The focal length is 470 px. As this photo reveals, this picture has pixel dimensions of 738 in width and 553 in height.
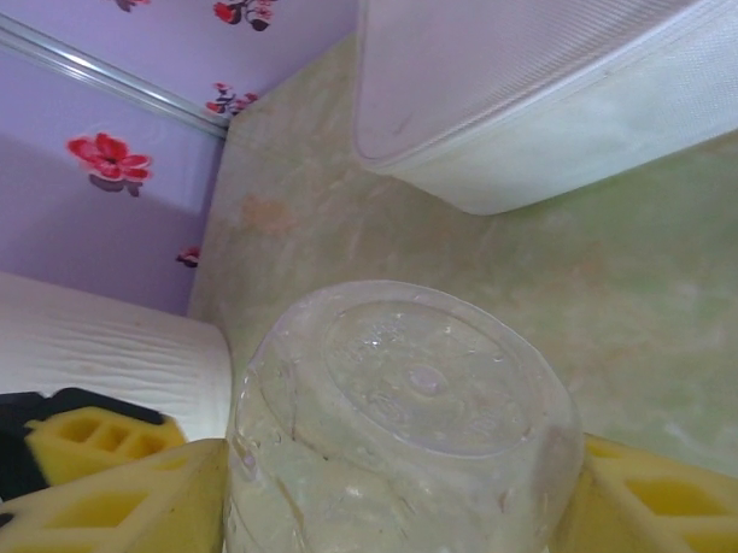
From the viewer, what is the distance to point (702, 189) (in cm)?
21.6

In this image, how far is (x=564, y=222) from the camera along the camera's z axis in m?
0.27

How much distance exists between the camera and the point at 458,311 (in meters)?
0.10

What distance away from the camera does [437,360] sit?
9.4cm

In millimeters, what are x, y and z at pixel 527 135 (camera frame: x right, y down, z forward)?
(73, -65, 214)

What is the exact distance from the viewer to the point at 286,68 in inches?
25.05

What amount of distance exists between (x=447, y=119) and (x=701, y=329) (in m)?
0.15

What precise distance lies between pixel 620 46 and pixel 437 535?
0.18 metres

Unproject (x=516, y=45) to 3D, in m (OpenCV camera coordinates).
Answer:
(0.065, -0.101, 0.202)

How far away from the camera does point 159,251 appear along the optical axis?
0.76 metres

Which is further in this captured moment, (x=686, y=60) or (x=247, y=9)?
(x=247, y=9)

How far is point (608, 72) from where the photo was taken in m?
0.17

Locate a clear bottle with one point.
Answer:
(408,393)

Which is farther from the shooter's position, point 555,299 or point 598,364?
point 555,299

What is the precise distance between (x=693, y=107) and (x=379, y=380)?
0.632ft

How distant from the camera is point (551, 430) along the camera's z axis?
0.08 m

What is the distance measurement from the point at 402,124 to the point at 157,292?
634 mm
